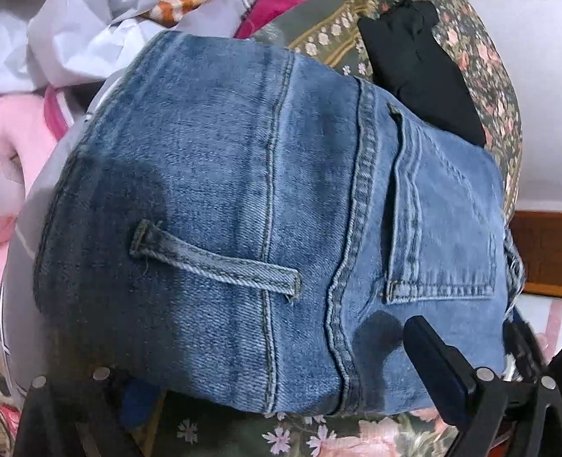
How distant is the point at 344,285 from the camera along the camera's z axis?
101 millimetres

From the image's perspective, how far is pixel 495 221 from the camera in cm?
18.8

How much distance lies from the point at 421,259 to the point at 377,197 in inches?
1.67

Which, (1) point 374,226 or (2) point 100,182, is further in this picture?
(1) point 374,226

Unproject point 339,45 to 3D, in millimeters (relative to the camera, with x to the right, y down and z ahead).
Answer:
(47, -157, 181)

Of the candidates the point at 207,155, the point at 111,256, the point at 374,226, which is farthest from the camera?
the point at 374,226

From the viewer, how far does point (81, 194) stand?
6.8 cm

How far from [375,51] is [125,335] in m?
0.318

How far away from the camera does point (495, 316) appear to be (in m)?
0.143

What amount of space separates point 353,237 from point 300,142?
48 mm

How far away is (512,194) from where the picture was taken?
50.9 cm

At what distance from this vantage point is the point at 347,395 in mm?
84

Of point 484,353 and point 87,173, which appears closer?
point 87,173

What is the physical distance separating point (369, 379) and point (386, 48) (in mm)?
323

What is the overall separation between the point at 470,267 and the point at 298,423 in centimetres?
14.5

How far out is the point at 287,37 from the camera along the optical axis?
0.498ft

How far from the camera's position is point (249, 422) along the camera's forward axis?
8.4 cm

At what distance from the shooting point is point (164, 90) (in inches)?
3.66

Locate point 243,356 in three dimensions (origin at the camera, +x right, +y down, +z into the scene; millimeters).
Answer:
(-12, 39, 74)

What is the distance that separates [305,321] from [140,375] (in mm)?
60

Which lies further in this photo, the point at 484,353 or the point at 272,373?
the point at 484,353

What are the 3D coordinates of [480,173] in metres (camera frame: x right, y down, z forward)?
(0.194, -0.057, 0.199)

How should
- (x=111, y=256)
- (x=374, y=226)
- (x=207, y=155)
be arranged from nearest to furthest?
(x=111, y=256), (x=207, y=155), (x=374, y=226)
